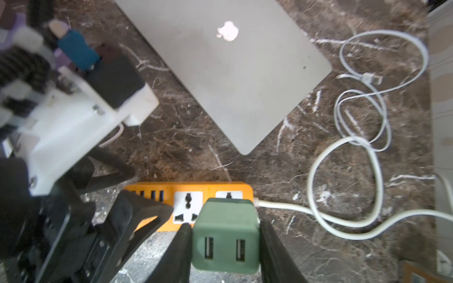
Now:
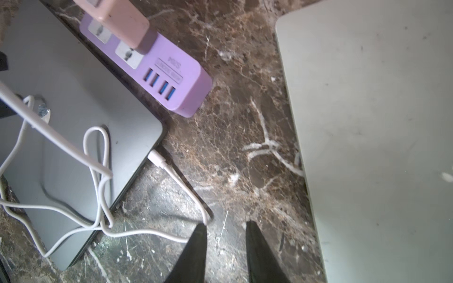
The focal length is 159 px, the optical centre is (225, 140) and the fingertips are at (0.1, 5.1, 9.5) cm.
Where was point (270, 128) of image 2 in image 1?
[139, 54]
